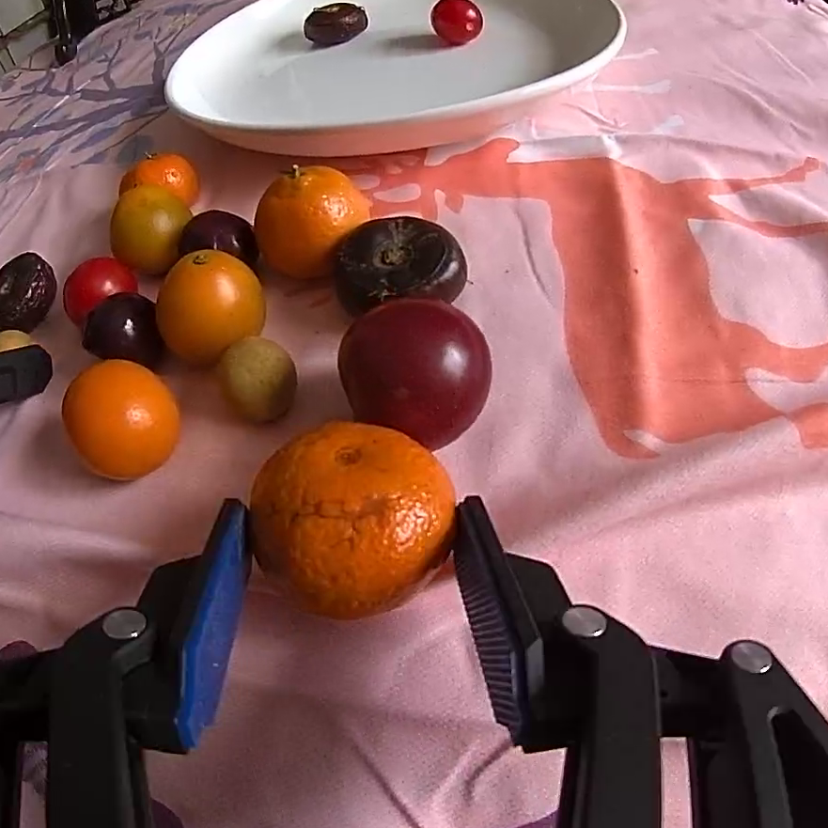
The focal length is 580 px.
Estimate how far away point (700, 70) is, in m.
0.248
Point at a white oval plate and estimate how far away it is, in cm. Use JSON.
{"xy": [270, 93], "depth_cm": 30.1}
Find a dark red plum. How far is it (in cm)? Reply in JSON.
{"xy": [415, 370], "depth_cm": 13.3}
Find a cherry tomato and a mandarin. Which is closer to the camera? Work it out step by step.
Cherry tomato: pixel (456, 20), depth ≈ 27.9 cm
Mandarin: pixel (351, 518), depth ≈ 10.5 cm
Comparison: 10.5 < 27.9
Closer to the camera: mandarin
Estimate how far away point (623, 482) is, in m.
0.133
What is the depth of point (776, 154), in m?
0.197
